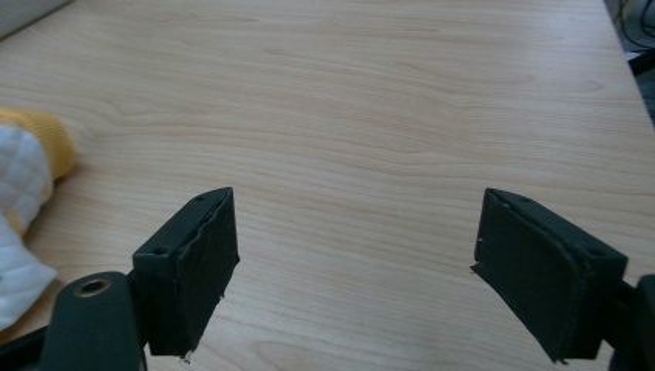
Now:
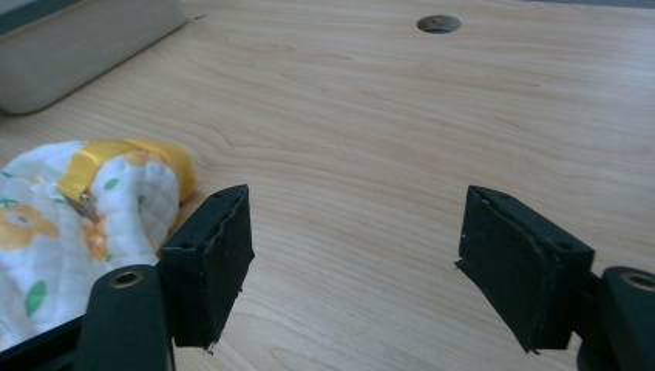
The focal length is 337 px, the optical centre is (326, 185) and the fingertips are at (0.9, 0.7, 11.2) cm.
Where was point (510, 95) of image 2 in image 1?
[411, 41]
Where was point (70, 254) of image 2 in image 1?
out of view
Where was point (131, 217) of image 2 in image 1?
out of view
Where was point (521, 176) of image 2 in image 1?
[418, 112]
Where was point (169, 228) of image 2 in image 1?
[40, 202]
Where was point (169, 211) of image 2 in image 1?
[35, 181]
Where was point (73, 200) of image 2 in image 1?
out of view
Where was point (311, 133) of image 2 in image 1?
[211, 94]
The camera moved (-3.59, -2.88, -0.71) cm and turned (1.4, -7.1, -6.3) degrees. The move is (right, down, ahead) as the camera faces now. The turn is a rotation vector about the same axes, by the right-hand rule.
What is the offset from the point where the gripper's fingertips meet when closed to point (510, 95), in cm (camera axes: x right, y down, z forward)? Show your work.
In image 1: (411, 41)
Lens distortion: small
Without the rotation = (411, 41) rotated by (-1.4, 7.1, 6.3) degrees = (472, 58)
Disparity in x = 472 - 510 = -38 px
Pixels from centre = 472 - 326 = 146 px
Depth = (focal length · move right - pixels from centre · move ahead) / disparity = (337 · (-3.59) - 146 · (-0.71)) / (-38) = (-1209.83 - (-103.66)) / (-38) = -1106.17 / (-38) = 29.1 cm
Right of the camera ≈ 16.0 cm
Down from the camera ≈ -7.9 cm
From the fingertips = (right, down, depth) - fingertips = (16.0, -7.9, 29.1) - (0.9, 0.7, 11.2) = (15.1, -8.6, 17.9) cm
Would the fingertips close on that exact spot? no
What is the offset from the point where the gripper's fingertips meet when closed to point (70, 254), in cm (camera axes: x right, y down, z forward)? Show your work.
In image 1: out of view, so can't triangulate
Depth by eye ≈ 15.7 cm
Right of the camera ≈ -12.1 cm
Down from the camera ≈ 3.3 cm
From the fingertips = (right, down, depth) - fingertips = (-12.1, 3.3, 15.7) - (0.9, 0.7, 11.2) = (-13.0, 2.6, 4.5) cm
Would the fingertips close on that exact spot? no
